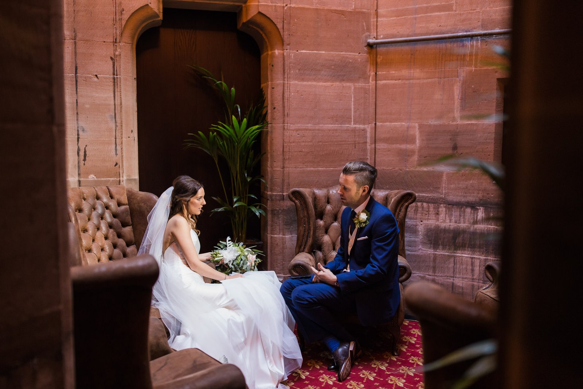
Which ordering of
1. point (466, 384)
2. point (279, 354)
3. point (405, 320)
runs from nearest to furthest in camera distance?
point (466, 384) < point (279, 354) < point (405, 320)

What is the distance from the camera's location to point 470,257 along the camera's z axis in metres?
4.84

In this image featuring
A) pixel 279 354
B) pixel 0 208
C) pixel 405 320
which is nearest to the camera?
pixel 0 208

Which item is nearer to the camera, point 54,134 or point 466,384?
point 466,384

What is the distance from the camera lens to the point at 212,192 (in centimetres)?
525

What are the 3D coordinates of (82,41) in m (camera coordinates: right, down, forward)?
(-1.87, -1.37, 4.43)

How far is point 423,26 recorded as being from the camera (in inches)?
192

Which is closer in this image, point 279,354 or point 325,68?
point 279,354

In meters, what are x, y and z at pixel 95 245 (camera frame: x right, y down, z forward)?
(-1.50, 0.39, 3.79)

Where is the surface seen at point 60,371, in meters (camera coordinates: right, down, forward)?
(-0.53, 0.41, 1.14)

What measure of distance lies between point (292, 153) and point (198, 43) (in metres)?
1.49

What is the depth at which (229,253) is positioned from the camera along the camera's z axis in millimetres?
3730

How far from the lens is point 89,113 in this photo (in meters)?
4.49

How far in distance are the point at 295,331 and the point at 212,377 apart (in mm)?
2674

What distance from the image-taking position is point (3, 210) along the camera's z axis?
3.41 ft

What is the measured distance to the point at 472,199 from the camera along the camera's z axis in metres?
4.76

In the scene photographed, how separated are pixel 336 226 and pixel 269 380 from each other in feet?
5.43

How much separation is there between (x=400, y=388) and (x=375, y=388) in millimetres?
167

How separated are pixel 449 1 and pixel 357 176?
89.8 inches

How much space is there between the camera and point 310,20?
193 inches

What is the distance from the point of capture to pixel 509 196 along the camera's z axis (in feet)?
2.52

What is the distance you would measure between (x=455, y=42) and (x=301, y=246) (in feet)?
8.10

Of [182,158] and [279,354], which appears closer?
[279,354]
